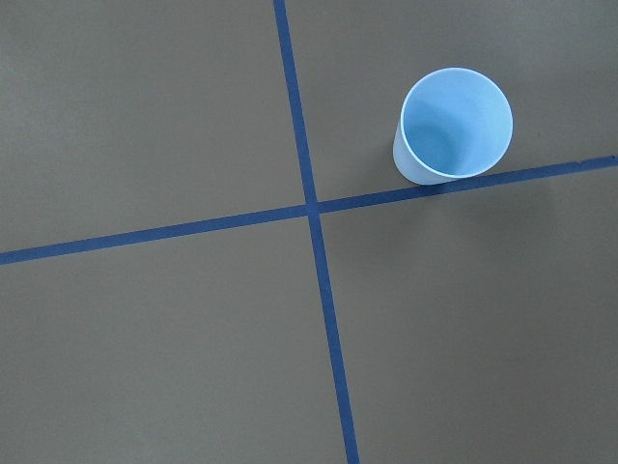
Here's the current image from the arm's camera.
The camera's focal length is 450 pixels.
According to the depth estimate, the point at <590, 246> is 385 millimetres from the camera.
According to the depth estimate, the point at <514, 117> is 392 millimetres from the camera.
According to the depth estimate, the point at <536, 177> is 389 millimetres from the camera.
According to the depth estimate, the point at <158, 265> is 386 millimetres from the camera.
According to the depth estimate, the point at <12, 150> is 393 millimetres from the camera.
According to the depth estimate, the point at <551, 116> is 392 millimetres from the camera.
